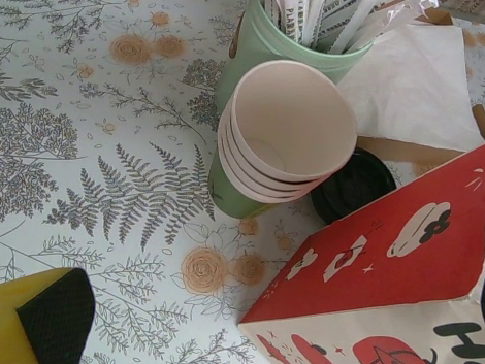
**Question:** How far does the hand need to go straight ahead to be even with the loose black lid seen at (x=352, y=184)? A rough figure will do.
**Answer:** 29cm.

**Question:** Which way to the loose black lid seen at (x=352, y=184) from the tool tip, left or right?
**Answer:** Right.

